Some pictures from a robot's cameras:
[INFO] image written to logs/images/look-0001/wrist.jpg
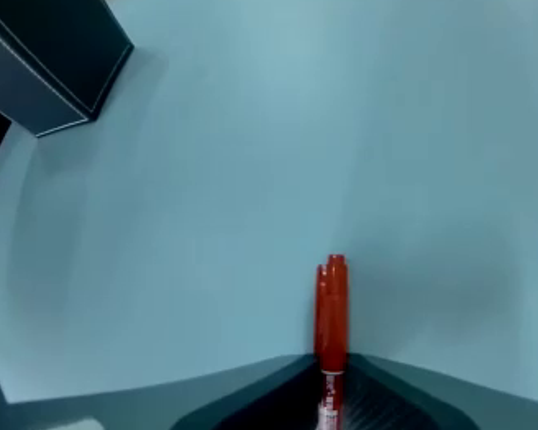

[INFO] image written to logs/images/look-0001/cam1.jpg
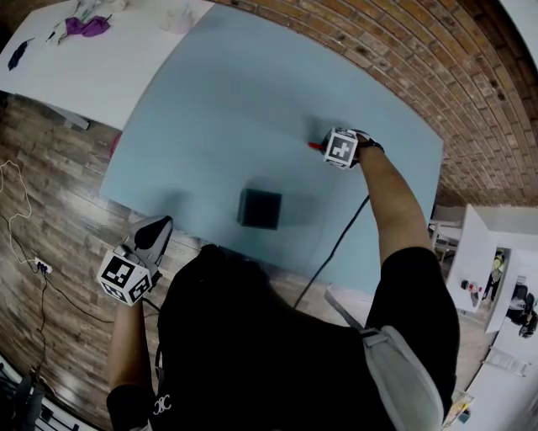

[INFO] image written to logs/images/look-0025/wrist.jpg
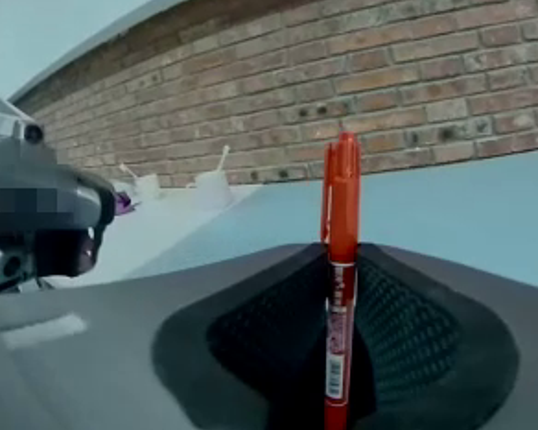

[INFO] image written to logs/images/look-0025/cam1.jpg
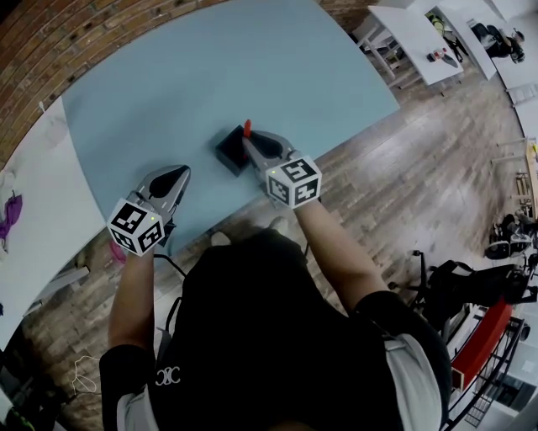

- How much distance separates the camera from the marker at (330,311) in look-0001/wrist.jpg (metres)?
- 0.109m
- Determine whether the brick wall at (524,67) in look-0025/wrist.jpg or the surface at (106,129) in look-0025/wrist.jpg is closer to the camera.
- the brick wall at (524,67) in look-0025/wrist.jpg
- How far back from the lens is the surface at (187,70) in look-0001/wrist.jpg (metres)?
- 0.171m
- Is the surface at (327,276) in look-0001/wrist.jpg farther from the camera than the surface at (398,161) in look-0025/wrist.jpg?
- no
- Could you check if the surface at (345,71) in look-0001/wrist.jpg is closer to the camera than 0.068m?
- no
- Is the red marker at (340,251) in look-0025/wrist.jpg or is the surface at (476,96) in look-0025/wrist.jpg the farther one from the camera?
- the surface at (476,96) in look-0025/wrist.jpg
